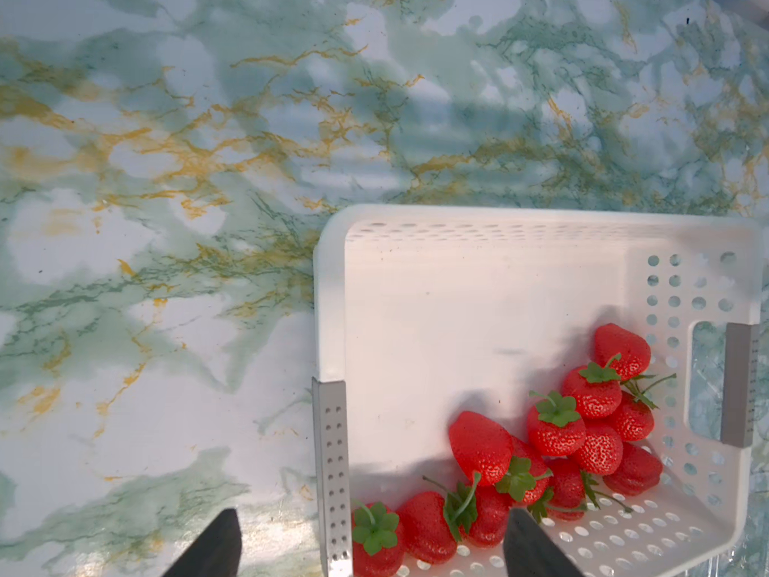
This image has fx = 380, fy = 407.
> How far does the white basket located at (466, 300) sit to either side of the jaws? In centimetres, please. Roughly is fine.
From here, 7 cm to the right.
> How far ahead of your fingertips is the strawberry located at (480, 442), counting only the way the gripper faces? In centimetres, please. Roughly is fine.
I'd say 13 cm.
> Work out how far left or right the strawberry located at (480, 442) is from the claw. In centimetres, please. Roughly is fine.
8 cm to the right, more or less.
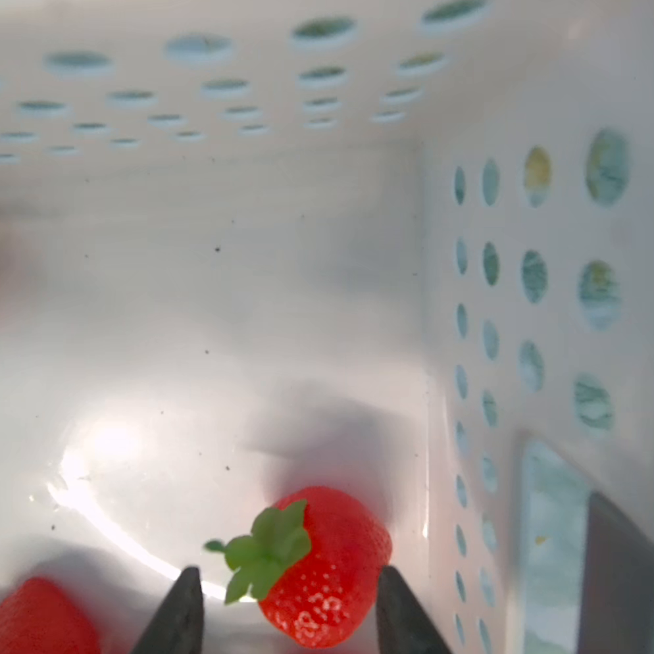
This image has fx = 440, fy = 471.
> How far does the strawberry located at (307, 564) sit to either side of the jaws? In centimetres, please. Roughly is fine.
From here, 1 cm to the right.
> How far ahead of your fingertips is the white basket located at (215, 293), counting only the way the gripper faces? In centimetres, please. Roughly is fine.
I'd say 6 cm.
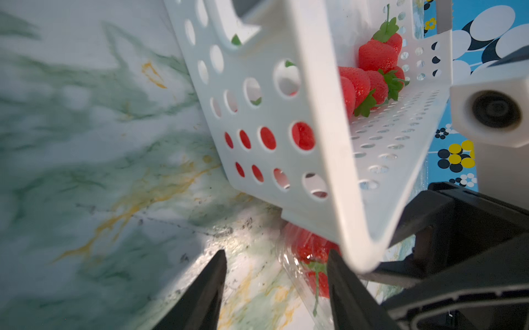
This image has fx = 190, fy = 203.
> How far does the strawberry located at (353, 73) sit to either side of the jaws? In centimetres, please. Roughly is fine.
From here, 7 cm to the right.
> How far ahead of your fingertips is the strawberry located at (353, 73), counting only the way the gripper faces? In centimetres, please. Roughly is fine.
I'd say 12 cm.
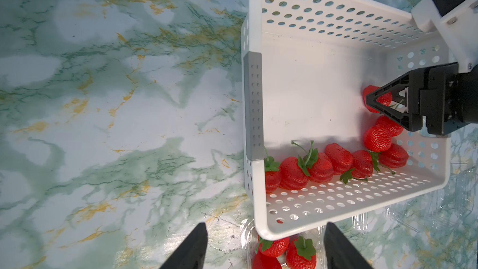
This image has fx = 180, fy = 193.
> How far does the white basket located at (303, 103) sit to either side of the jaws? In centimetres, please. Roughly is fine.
From here, 6 cm to the right.
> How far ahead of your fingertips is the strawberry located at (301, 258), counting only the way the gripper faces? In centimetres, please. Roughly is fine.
I'd say 8 cm.
